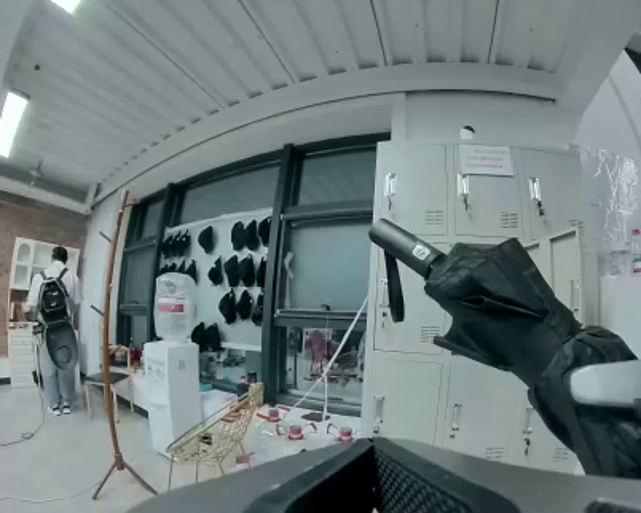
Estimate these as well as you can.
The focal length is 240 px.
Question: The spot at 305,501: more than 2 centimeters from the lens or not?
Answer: Yes.

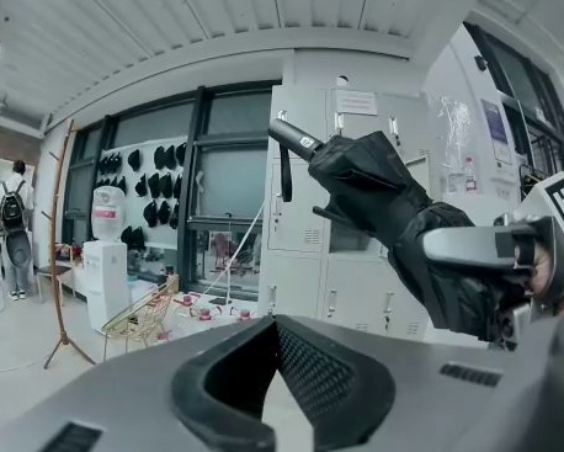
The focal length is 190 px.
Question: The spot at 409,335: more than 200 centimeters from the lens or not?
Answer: No.

